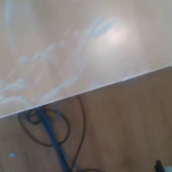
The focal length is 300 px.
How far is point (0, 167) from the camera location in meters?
1.26

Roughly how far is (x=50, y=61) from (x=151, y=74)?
2.990ft

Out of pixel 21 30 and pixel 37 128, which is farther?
pixel 37 128

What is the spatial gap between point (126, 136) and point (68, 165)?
0.28 meters

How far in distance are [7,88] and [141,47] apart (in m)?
0.20

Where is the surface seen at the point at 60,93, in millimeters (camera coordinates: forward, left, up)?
(430, 36, -10)

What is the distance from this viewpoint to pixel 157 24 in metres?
0.43

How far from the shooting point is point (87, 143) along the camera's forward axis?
127.5 centimetres

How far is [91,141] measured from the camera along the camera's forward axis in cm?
127.5

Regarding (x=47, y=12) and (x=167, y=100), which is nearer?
(x=47, y=12)

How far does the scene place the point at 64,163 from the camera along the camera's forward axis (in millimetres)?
1274

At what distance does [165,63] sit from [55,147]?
0.91 meters

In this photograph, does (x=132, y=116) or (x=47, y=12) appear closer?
(x=47, y=12)

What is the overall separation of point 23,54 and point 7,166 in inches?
37.76

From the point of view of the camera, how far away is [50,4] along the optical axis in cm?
41.9

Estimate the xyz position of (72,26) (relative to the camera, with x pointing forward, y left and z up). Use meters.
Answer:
(0.424, 0.020, 0.084)

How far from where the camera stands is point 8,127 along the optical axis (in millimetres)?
1249

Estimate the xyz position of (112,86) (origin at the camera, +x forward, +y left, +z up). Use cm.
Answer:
(126.7, -11.1, -0.1)

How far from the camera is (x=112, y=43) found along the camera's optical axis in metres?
0.43

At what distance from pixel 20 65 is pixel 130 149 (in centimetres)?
96.0

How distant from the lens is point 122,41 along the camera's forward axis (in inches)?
16.93
